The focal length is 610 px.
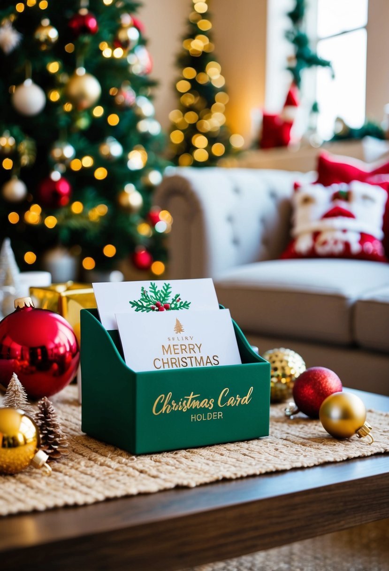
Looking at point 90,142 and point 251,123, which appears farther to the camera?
point 251,123

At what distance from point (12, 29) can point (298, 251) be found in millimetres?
1737

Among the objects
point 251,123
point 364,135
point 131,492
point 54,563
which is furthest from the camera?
point 251,123

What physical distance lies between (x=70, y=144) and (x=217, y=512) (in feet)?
8.94

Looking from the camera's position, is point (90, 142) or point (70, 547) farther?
point (90, 142)

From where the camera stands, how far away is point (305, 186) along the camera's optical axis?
83.3 inches

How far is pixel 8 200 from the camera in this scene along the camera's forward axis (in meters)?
2.84

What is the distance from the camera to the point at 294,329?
1.67 metres

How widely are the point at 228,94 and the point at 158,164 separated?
3.92ft

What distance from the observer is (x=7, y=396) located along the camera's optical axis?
0.68 metres

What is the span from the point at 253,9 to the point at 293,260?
8.61ft

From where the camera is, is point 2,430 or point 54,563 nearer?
point 54,563

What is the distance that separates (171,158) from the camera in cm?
417

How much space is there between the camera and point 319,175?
84.4 inches

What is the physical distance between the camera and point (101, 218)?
10.2 ft

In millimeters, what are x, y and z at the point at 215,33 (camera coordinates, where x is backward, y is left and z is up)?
(-4355, -150, 1792)

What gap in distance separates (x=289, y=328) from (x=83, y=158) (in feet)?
5.84

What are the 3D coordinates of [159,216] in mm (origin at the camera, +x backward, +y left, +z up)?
(-3410, 194, 383)

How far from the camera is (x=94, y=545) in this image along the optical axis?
1.48 feet

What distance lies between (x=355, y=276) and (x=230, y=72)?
295 centimetres

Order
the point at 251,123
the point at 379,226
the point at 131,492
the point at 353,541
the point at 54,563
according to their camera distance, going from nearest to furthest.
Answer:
the point at 54,563 < the point at 131,492 < the point at 353,541 < the point at 379,226 < the point at 251,123

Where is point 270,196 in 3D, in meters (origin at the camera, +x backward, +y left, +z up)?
(-2.24, -0.28, 0.32)

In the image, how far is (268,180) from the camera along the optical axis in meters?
2.28
